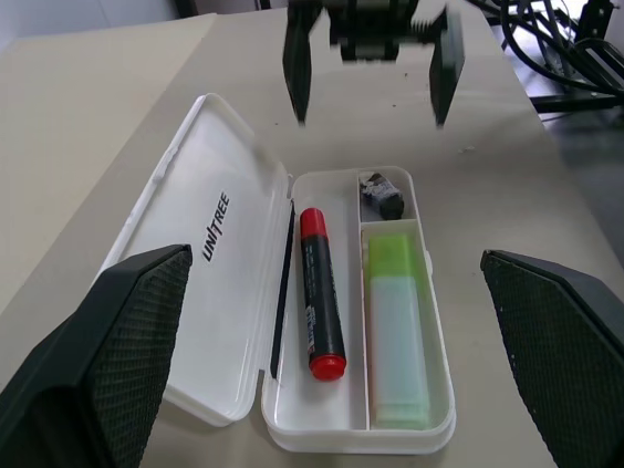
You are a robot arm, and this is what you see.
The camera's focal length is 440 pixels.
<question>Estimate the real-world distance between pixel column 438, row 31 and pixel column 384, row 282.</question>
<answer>Roughly 151 mm</answer>
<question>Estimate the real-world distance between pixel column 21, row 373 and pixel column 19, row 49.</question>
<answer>Roughly 894 mm</answer>
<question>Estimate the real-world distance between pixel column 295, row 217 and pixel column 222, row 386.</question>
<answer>Roughly 144 mm</answer>
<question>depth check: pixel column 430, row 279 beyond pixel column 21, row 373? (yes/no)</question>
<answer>Yes</answer>
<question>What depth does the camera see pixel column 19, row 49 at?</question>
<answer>Roughly 741 mm</answer>
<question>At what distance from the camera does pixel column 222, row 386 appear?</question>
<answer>Roughly 193 mm</answer>
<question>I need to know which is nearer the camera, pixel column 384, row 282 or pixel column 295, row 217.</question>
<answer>Pixel column 384, row 282</answer>
